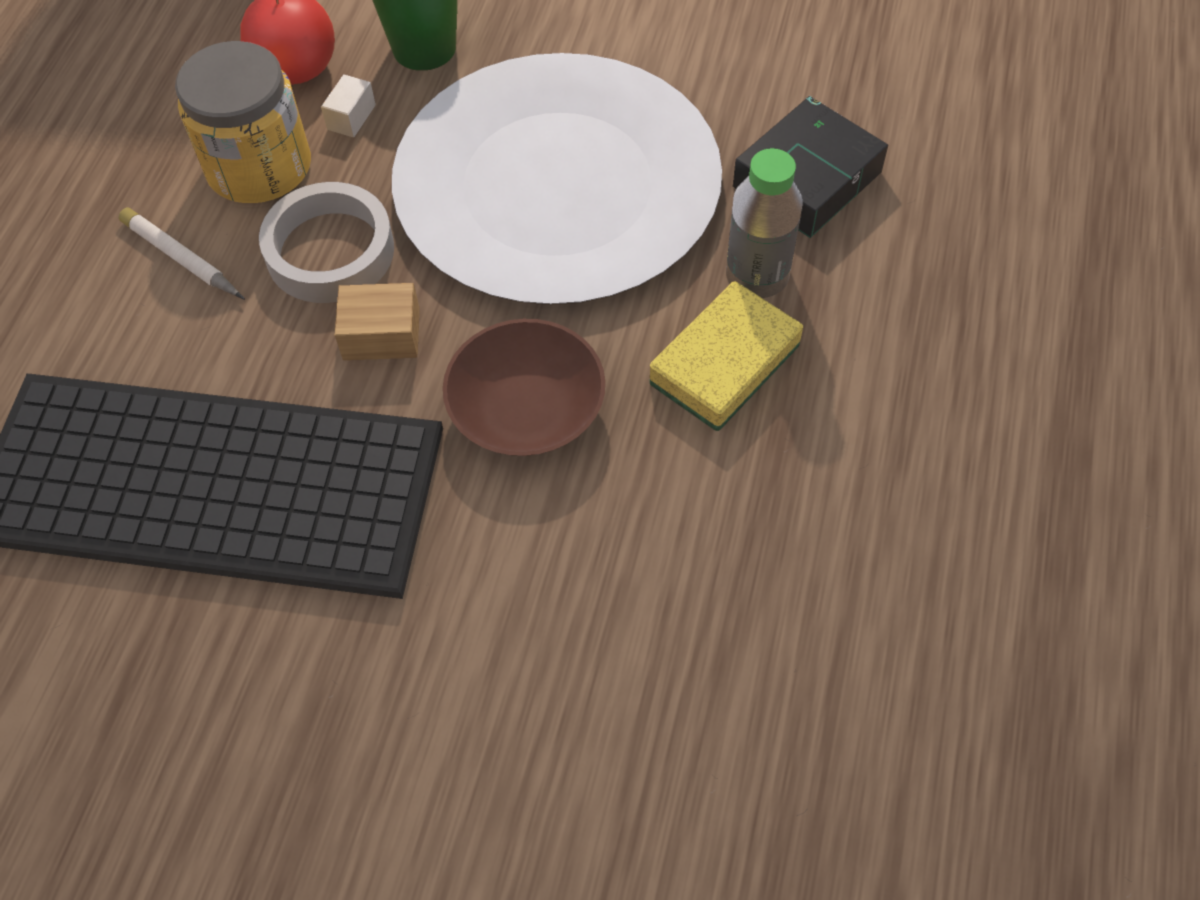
As the crow flies, pixel (1079,103) to the marker at pixel (176,251) is 28 in.
Seen from the camera, the bottle at pixel (764,224) lies at a depth of 35 in.
The distance between the lens and the jar at pixel (243,121) is 37 in.
From the viewpoint of this photo, the marker at pixel (176,251) is 38 in away.
Relative to the camera, pixel (322,49) sits at a depth of 41 in.
Pixel (402,160) is at a depth of 40 in.
Measured from the camera, pixel (262,128) is 37 in away.
